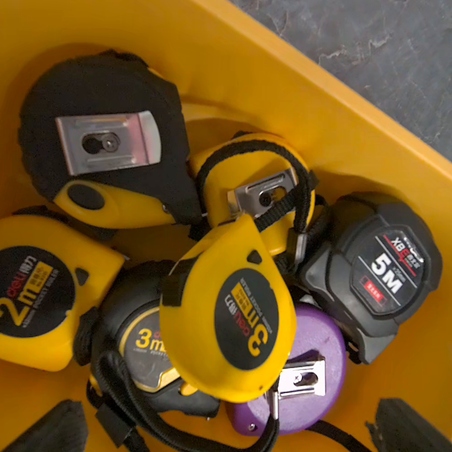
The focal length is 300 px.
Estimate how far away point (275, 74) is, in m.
0.108
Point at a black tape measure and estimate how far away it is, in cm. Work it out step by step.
Position in the image: (370, 275)
Endpoints: (327, 313), (413, 212)
Span in pixels = √((413 − 327)² + (313 − 212)²) = 133 px
Actual span ≈ 6.4 cm
Distance from the camera = focal length × actual span ÷ span in pixels = 300 × 6.4 ÷ 133 = 14.4 cm
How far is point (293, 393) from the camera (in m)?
0.156
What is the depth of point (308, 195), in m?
0.136
